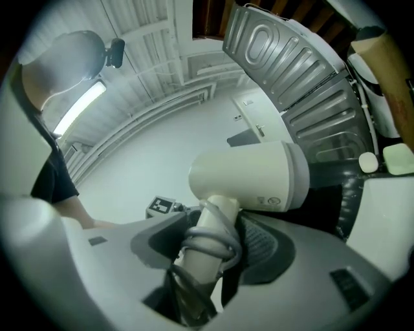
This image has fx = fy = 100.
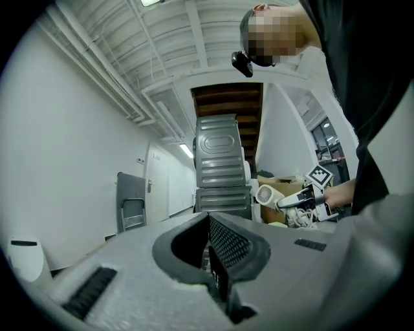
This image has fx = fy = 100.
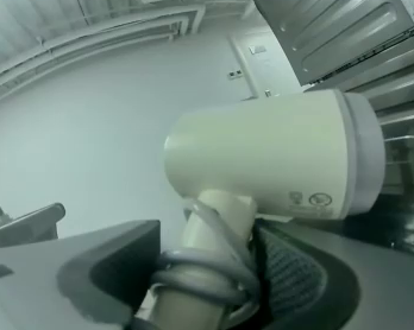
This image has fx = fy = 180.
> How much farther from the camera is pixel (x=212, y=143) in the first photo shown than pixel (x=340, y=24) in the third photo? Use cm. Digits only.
165
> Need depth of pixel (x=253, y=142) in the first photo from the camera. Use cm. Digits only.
191
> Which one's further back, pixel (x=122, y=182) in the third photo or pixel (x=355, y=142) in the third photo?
pixel (x=122, y=182) in the third photo
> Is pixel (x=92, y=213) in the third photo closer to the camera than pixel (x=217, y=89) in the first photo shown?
Yes
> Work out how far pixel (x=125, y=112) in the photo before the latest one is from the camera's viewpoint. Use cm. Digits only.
143
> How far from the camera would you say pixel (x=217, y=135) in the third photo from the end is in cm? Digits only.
205
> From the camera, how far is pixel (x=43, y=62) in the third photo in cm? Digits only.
128
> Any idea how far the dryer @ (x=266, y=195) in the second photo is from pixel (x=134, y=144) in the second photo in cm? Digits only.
232
